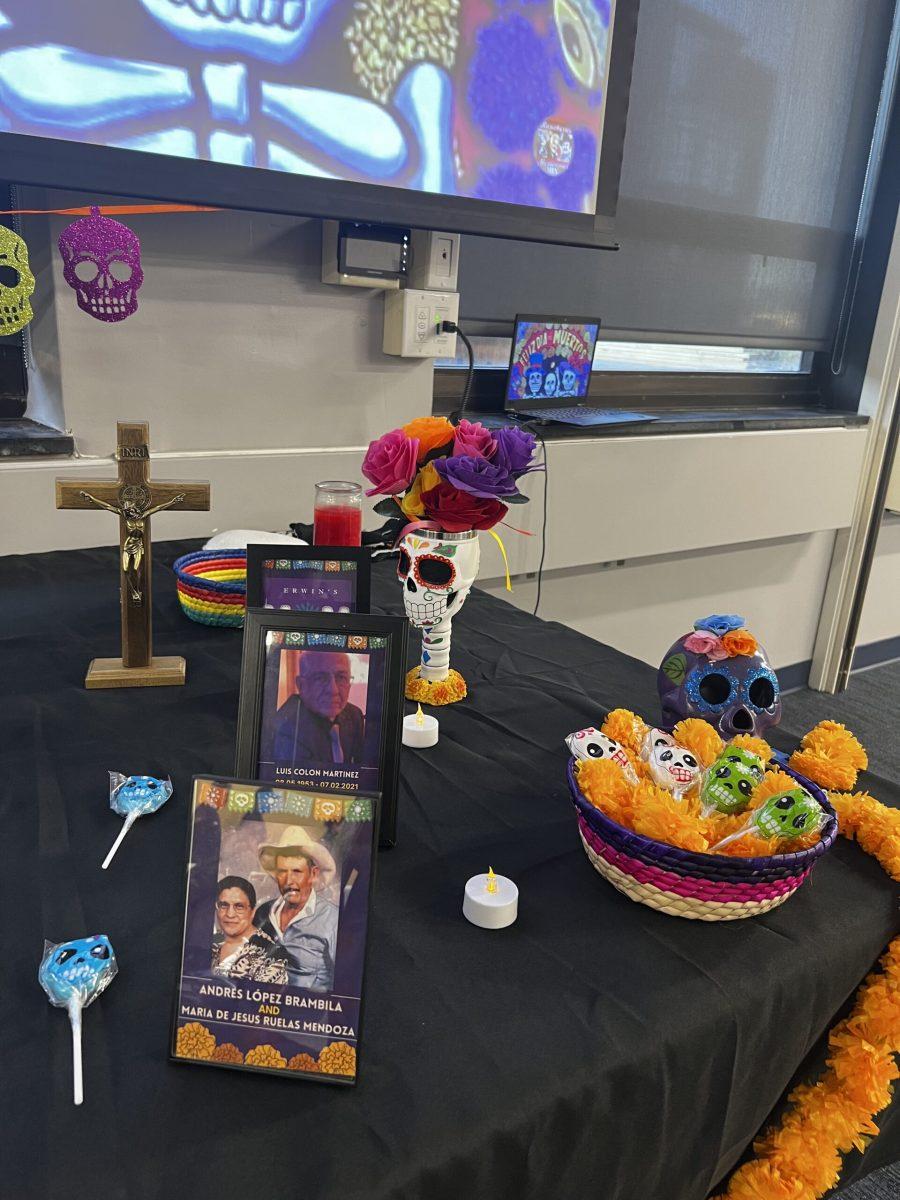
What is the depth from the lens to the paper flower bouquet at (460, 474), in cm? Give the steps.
Edges: (361, 465), (537, 465)
Physical size across the line of sight ≈ 19.9 cm
Size in pixels = 537 - 361 = 176 px
Focal length ≈ 880 px
Distance = focal length * physical size / size in pixels = 880 * 19.9 / 176 = 99.5 cm
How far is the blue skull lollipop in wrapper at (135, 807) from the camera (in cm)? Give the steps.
Edges: (115, 772), (107, 869)
Physical size across the line of sight ≈ 9.0 cm
Size in pixels = sqrt((115 - 107)^2 + (869 - 772)^2) = 97 px
Distance = focal length * physical size / size in pixels = 880 * 9.0 / 97 = 81.6 cm
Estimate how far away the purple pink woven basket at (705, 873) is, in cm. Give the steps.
Edges: (568, 783), (836, 839)
Physical size across the line of sight ≈ 20.9 cm
Size in pixels = sqrt((836 - 568)^2 + (839 - 783)^2) = 274 px
Distance = focal length * physical size / size in pixels = 880 * 20.9 / 274 = 67.1 cm
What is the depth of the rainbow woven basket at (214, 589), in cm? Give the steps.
Edges: (210, 549), (210, 626)
Physical size across the line of sight ≈ 10.8 cm
Size in pixels = 626 - 549 = 77 px
Distance = focal length * physical size / size in pixels = 880 * 10.8 / 77 = 123.4 cm
